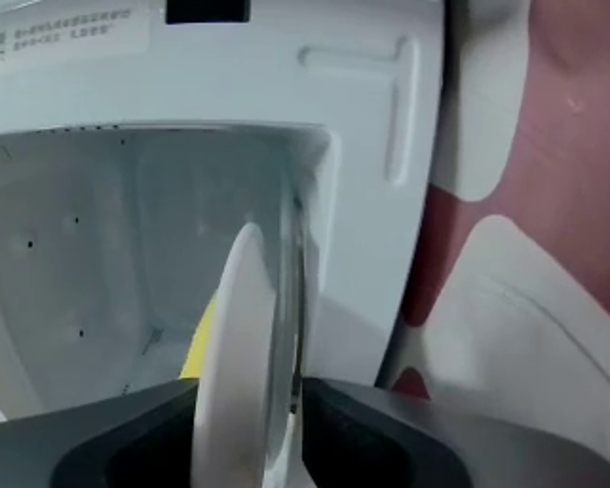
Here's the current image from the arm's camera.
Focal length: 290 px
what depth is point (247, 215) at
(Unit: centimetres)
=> ~32.8 centimetres
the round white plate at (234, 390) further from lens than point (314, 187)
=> nope
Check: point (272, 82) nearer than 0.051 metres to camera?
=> nope
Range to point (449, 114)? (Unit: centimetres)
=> ~9.1 centimetres
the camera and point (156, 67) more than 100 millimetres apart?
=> nope
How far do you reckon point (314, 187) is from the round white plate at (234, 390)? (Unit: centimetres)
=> ~7.6 centimetres
